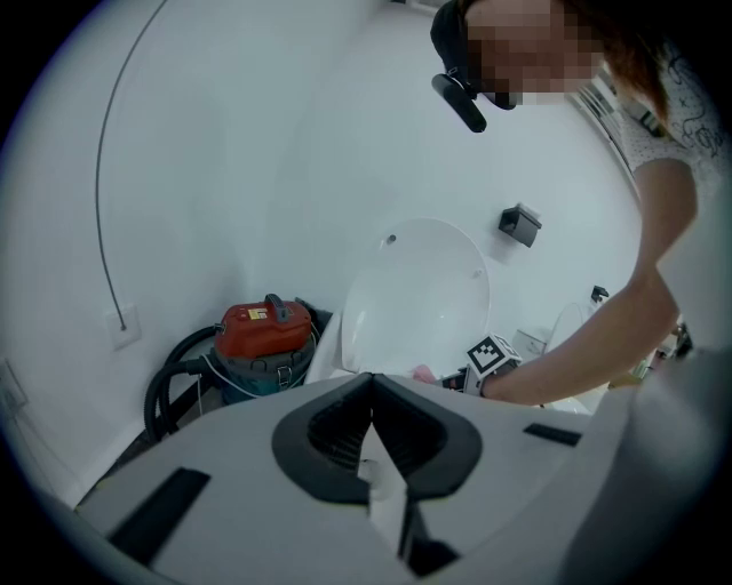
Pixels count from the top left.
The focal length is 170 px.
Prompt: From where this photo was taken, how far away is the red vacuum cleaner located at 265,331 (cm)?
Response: 42.7cm.

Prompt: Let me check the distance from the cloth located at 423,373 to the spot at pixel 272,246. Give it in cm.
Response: 78.0cm.

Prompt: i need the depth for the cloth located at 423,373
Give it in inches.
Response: 15.7in.

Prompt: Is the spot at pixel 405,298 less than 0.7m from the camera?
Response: Yes.

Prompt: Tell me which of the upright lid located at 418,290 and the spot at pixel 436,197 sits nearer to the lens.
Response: The upright lid located at 418,290.

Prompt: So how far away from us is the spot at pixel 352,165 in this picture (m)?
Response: 0.640m.

